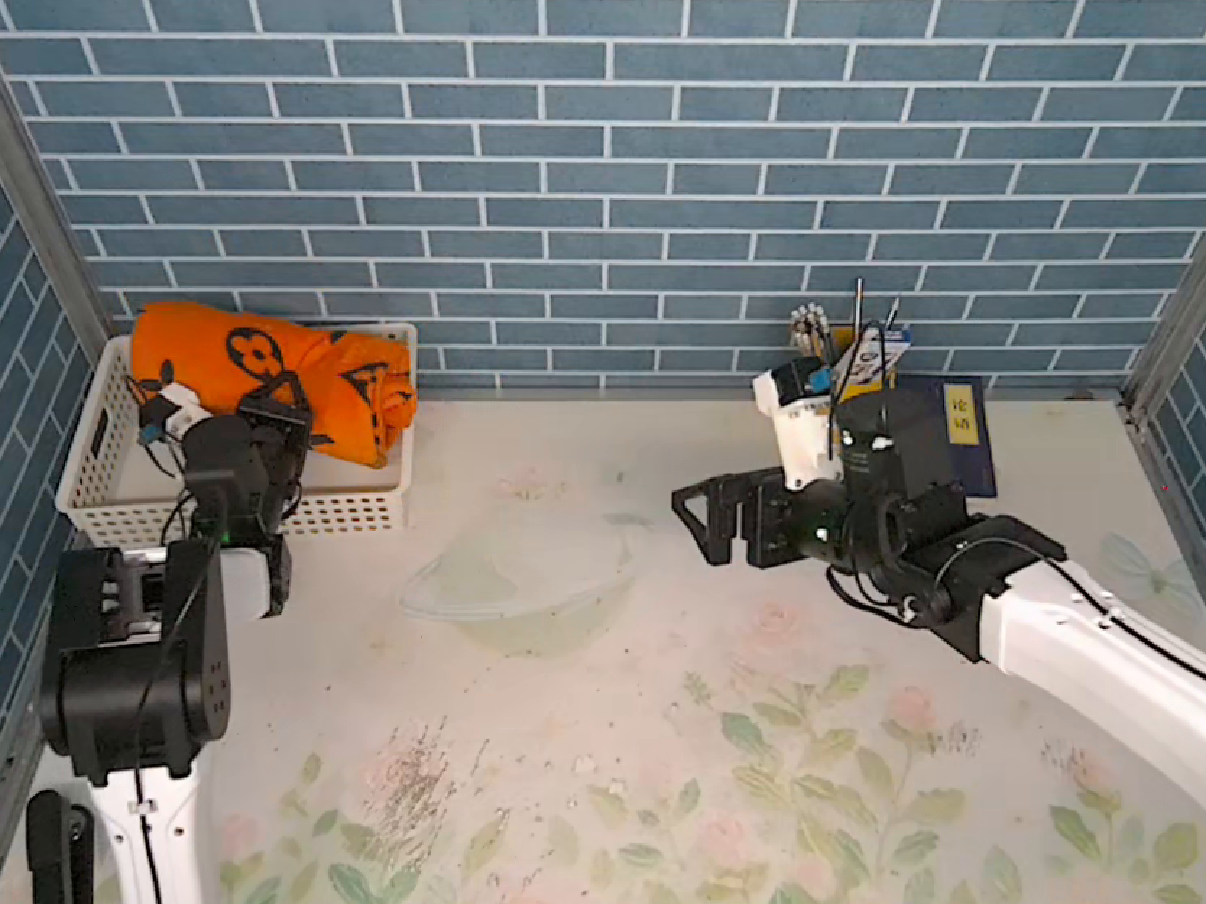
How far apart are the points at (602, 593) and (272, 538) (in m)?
0.329
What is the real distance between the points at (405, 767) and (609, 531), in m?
0.325
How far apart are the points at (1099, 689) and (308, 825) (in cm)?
64.8
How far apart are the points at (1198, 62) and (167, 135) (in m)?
0.953
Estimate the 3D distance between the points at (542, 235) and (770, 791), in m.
0.592
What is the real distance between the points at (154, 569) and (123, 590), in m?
0.023
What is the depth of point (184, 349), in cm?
100.3
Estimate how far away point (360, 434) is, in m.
1.010
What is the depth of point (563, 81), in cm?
96.5
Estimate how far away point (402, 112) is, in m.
0.991
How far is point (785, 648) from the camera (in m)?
1.027
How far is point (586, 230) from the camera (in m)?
1.091
